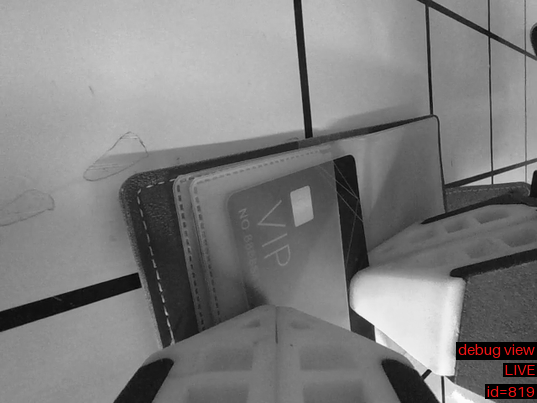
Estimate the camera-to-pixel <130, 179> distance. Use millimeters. It's roughly 72 mm from the lens.
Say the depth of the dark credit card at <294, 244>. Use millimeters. Estimated at 99 mm.
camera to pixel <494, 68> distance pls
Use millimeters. Depth: 245 mm.
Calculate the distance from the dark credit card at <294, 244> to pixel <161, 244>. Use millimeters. Just about 40 mm.
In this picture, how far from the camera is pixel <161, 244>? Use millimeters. 76 mm or so.
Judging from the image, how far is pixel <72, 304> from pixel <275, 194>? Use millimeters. ~55 mm
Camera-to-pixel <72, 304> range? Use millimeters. About 70 mm.
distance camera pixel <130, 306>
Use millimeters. Roughly 78 mm from the viewpoint.
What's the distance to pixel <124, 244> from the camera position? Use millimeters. That's 77 mm.
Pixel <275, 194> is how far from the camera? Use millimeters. I'd say 93 mm.
